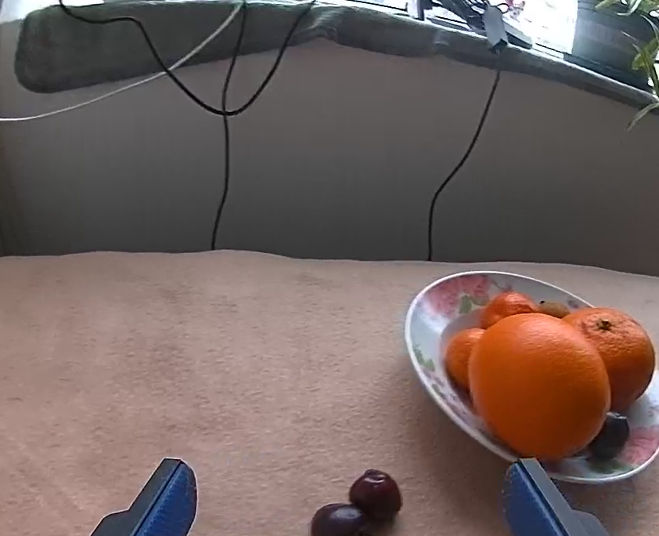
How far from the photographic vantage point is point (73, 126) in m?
0.423

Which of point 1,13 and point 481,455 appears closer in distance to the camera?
point 481,455

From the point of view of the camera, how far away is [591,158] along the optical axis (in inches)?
21.14

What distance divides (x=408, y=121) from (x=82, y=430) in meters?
0.409

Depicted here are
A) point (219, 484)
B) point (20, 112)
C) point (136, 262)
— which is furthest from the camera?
point (20, 112)

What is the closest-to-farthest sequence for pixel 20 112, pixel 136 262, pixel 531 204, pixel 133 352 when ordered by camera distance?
pixel 133 352, pixel 136 262, pixel 20 112, pixel 531 204

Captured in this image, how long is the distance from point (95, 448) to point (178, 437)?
44 millimetres

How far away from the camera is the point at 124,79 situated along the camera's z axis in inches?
16.11

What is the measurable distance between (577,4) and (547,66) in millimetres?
221

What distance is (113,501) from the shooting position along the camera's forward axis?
0.601 ft

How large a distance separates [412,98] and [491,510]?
0.393 m

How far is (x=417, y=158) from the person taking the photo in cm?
49.9

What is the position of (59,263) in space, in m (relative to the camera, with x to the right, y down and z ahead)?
(-0.210, -0.010, 0.334)

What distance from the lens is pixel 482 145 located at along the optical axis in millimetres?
505

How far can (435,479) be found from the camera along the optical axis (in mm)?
218

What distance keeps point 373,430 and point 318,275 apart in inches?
5.77

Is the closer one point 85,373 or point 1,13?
point 85,373

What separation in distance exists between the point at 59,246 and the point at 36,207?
5.3 centimetres

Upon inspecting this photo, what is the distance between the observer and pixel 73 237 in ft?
1.580

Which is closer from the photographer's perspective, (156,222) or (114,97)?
(114,97)

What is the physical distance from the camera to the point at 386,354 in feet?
0.964

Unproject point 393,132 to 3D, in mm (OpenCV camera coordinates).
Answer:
(64, -141, 480)

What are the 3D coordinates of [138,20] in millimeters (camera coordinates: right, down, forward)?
(-177, -237, 385)
